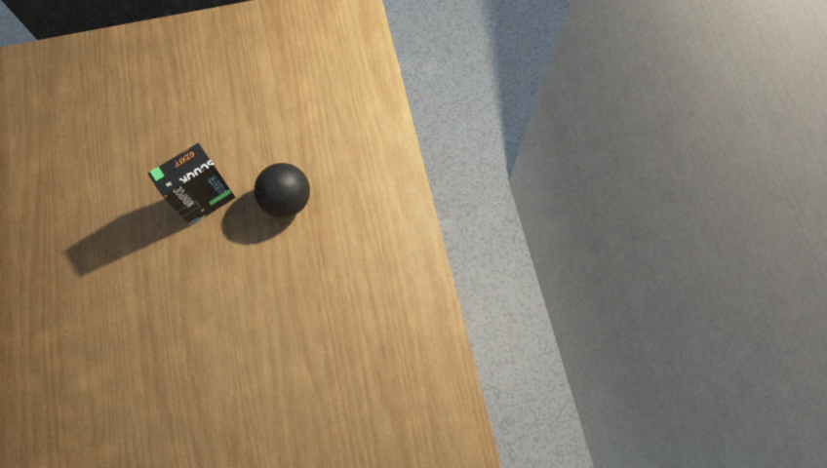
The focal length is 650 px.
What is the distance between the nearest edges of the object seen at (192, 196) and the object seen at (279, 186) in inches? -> 1.2
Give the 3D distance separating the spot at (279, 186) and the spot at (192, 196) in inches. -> 4.0
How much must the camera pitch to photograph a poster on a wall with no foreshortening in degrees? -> 71
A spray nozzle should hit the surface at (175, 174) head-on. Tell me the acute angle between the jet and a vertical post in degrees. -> 0
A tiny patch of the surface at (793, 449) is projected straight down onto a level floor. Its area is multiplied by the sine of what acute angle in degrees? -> 0
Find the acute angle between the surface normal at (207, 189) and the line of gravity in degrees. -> 90
